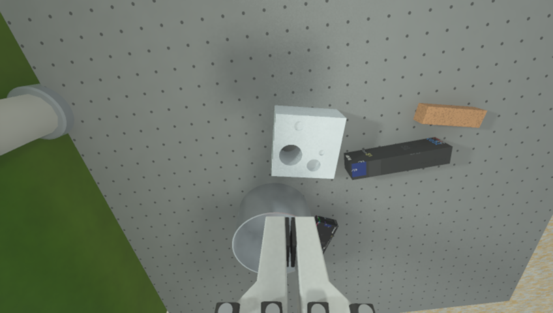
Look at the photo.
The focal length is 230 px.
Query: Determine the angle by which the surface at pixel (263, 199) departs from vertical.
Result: 1°
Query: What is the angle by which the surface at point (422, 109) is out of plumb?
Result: 0°
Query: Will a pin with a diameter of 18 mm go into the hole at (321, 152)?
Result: no
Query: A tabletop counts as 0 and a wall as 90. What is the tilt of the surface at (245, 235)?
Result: 89°
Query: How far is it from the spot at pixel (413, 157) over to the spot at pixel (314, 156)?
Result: 177 mm
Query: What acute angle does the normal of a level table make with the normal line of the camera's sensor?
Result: 26°
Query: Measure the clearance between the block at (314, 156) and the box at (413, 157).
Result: 30 mm
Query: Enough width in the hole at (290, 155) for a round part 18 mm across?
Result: yes
